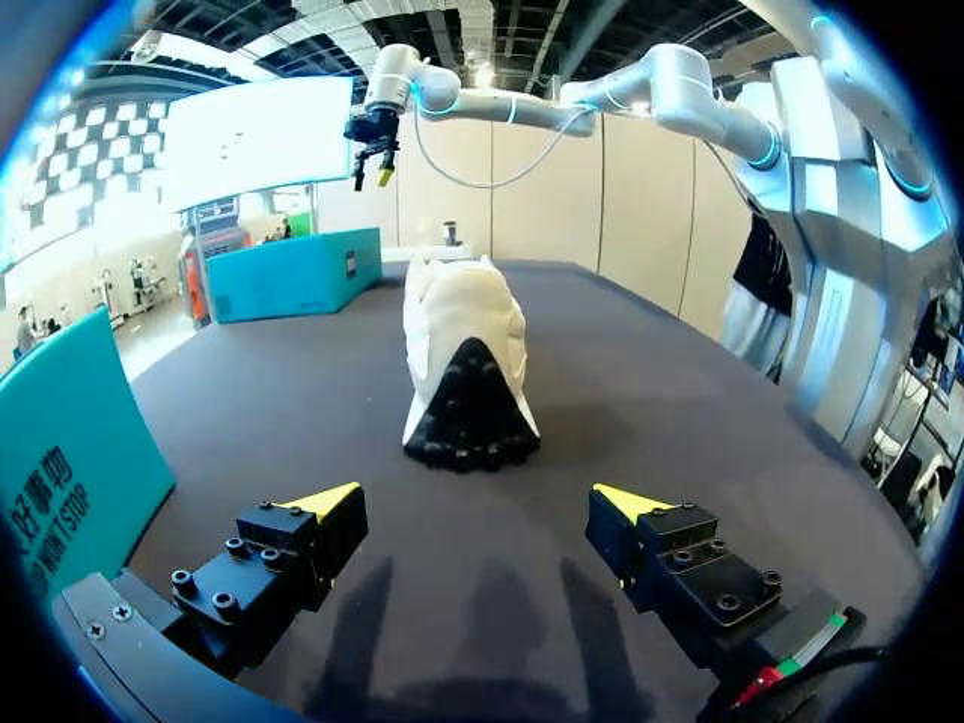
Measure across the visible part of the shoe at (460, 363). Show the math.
True size: about 7.0 cm
Opposite edges: (408, 363), (526, 363)
Size in pixels = 526 - 408 = 118 px
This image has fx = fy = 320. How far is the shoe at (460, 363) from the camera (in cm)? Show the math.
Distance from the camera = focal length * true size / size in pixels = 320 * 7.0 / 118 = 19.0 cm
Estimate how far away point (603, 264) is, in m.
2.180
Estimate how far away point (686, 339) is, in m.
0.426
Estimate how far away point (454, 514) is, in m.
0.165
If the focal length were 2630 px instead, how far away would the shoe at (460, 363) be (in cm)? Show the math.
Distance from the camera = focal length * true size / size in pixels = 2630 * 7.0 / 118 = 156.0 cm
